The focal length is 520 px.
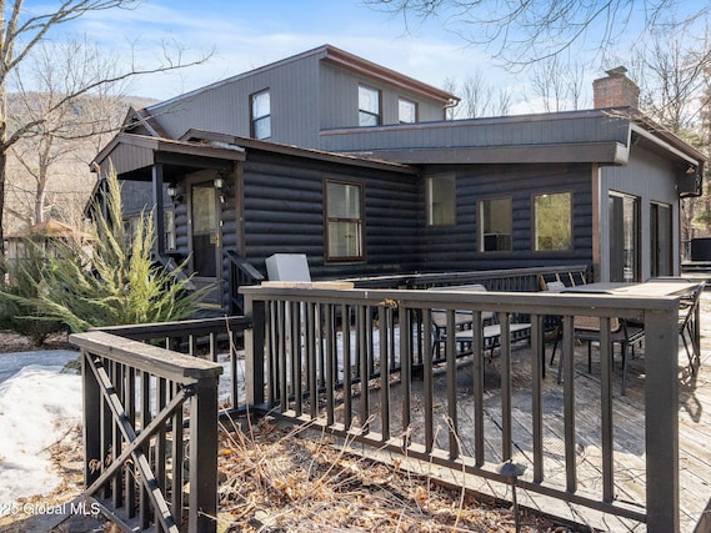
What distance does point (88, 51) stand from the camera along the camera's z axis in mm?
16554

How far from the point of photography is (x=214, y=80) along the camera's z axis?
15.0 meters

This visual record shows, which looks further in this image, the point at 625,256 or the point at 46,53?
the point at 46,53

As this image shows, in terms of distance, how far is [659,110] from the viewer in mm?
5093

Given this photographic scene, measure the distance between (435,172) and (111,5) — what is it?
257 inches

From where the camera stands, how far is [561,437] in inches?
116

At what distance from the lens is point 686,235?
21925 millimetres

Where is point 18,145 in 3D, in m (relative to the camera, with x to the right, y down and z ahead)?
(-14.19, -5.11, 22.20)

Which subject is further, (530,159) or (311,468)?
(530,159)

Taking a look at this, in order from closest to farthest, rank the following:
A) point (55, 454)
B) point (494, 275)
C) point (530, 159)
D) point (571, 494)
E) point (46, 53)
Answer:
point (571, 494), point (55, 454), point (494, 275), point (530, 159), point (46, 53)

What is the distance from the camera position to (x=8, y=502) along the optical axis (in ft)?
8.78

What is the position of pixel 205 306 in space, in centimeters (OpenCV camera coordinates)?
(-156, 42, 543)

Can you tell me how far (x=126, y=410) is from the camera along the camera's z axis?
2389 mm

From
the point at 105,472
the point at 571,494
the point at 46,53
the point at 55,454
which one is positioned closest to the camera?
the point at 571,494

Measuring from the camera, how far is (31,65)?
675 inches

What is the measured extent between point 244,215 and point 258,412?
4.44 meters

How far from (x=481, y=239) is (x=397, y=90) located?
6.10 meters

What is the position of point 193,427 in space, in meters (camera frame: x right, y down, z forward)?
(-0.58, 0.58, 1.88)

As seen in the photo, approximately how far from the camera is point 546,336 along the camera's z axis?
616 centimetres

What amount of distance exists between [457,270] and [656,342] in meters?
7.55

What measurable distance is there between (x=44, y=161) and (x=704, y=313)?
24.6 m

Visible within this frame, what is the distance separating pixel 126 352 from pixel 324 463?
1.15 m

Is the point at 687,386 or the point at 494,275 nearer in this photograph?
the point at 687,386
